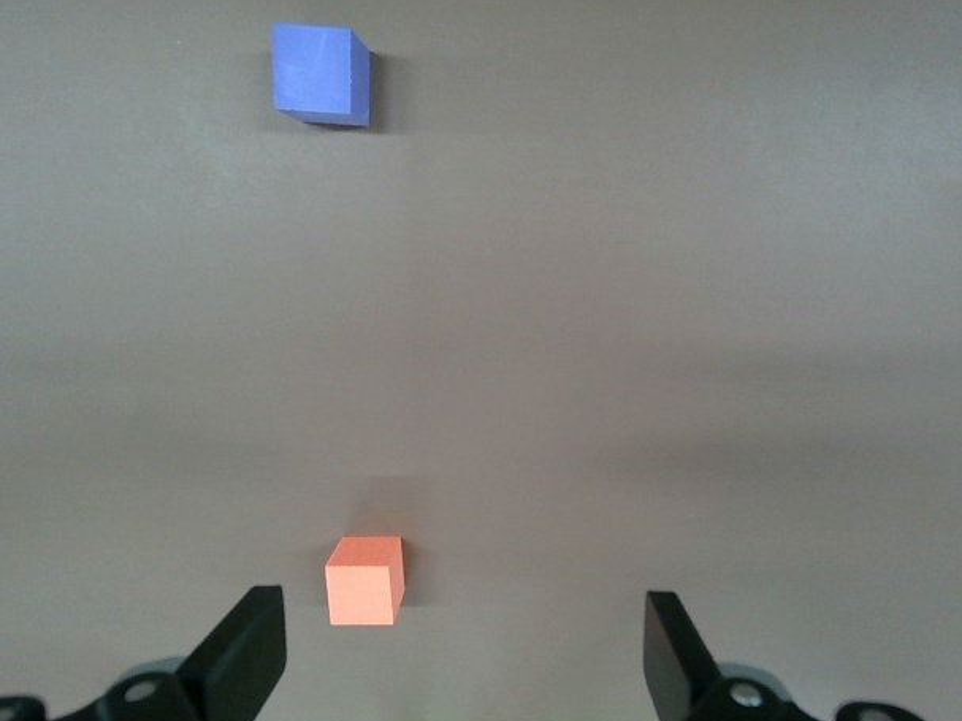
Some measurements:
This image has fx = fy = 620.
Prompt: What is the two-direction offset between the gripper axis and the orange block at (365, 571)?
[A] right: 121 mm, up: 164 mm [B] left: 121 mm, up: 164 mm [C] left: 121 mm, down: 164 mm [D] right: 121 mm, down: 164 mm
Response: C

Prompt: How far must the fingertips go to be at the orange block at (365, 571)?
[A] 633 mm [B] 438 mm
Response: B

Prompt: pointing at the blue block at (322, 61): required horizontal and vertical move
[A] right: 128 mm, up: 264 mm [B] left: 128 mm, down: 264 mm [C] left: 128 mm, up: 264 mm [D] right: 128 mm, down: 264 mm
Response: C

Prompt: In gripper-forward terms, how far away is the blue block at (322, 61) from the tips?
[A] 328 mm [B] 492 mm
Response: A

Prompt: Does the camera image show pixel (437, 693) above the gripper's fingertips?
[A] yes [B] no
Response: B

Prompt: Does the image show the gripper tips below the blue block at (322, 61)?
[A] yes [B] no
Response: A

